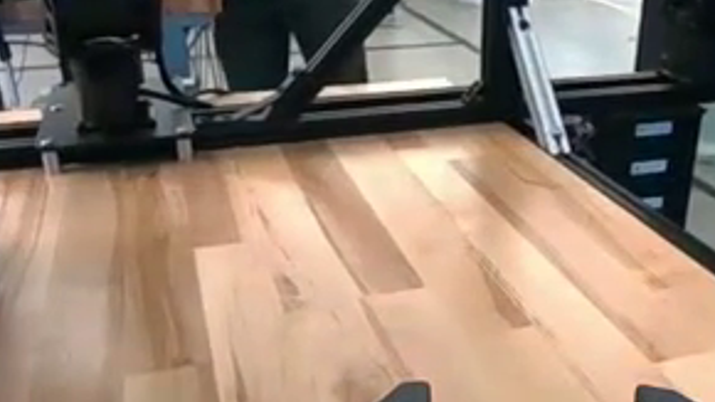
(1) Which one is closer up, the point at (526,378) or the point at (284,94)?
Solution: point at (526,378)
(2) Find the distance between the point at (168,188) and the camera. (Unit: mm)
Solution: 683
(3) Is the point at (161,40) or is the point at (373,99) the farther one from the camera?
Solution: point at (373,99)
